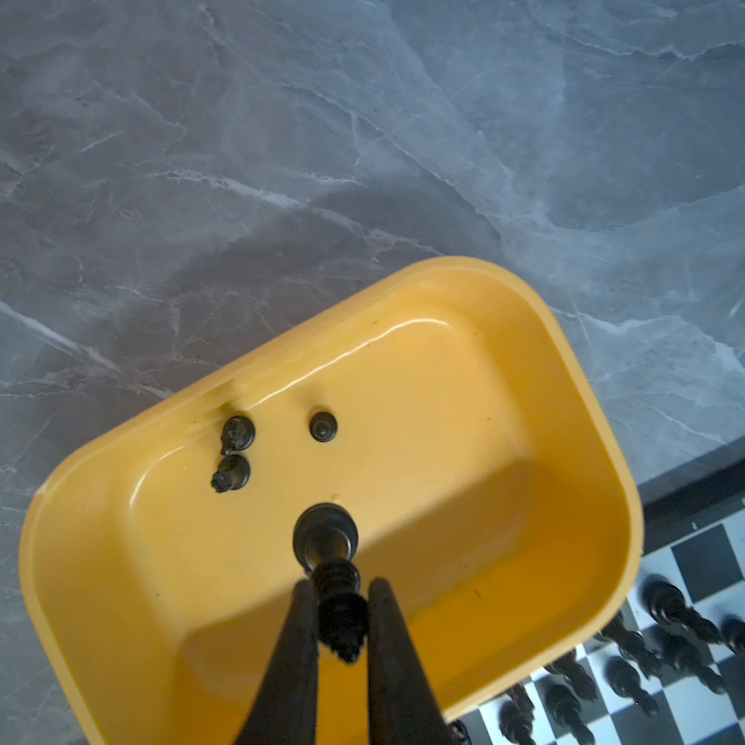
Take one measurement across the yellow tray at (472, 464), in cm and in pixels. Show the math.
Real span ≈ 24.4 cm
Edges: (63, 689), (597, 403)
Span in pixels = sqrt((597 - 63)^2 + (689 - 403)^2) = 606 px
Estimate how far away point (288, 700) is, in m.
0.06
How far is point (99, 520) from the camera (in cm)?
21.1
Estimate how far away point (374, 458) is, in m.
0.23
